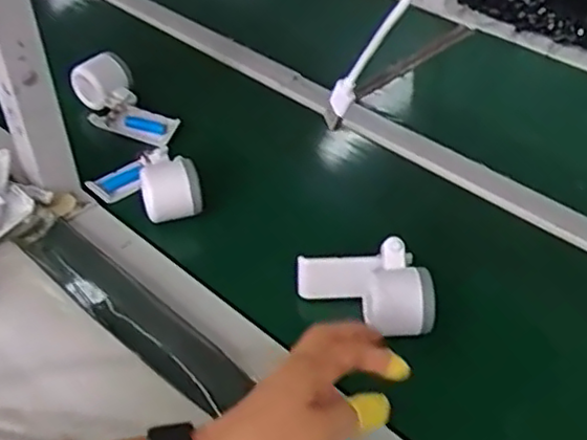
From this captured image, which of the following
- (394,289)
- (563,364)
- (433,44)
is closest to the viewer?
(394,289)

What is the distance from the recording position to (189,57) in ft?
3.677

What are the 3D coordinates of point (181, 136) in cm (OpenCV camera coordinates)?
(-13.1, -9.8, 80.8)

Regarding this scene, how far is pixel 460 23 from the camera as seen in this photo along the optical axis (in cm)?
106.1

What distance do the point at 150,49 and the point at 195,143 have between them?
1.274ft

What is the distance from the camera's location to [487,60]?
987 millimetres

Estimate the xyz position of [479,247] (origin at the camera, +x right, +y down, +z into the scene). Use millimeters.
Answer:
(208, 31, 760)

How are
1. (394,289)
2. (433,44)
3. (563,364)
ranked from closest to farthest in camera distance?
(394,289) → (563,364) → (433,44)

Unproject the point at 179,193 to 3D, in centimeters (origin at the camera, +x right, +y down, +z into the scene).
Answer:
(-12.2, -2.9, 73.8)

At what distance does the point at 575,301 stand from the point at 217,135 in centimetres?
43.8

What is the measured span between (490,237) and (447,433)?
0.727ft

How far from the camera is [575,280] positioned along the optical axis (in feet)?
2.360

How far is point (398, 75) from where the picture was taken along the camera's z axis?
999mm

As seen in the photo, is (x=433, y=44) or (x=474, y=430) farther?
(x=433, y=44)

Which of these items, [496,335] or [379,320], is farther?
[496,335]

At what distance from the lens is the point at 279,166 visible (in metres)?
0.855

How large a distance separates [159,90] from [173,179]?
0.547 metres

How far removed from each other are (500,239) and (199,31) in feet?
1.628

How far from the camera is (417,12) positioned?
1.045 m

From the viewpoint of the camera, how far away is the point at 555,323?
72.1 centimetres

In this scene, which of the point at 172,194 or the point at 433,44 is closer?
the point at 172,194

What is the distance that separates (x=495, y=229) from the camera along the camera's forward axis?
756mm

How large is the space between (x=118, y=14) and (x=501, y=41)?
0.567 m
